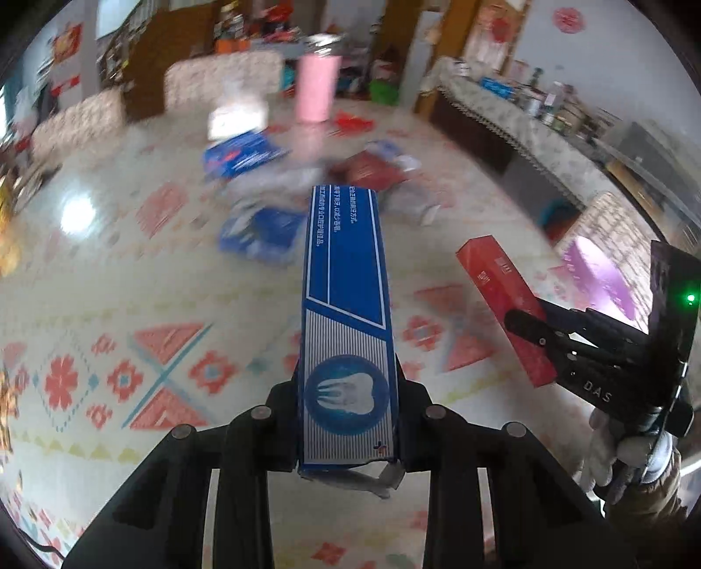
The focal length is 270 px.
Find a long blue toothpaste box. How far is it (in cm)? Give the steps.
Location: (346, 285)
Edges: (301, 329), (391, 326)
Apparent size = sqrt((391 - 301)**2 + (329 - 326)**2) = 90 px
Real size ~ 3.1 cm
Depth = focal length * real size / apparent size = 270 * 3.1 / 90 = 9.3 cm
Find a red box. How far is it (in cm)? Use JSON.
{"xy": [504, 298], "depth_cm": 18.6}
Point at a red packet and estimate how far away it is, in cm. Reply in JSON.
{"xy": [368, 171], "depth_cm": 26.2}
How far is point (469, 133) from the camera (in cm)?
125.5
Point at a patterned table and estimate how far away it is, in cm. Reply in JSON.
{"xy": [132, 307], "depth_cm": 17.9}
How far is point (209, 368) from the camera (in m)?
0.169
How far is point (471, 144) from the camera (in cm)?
133.3
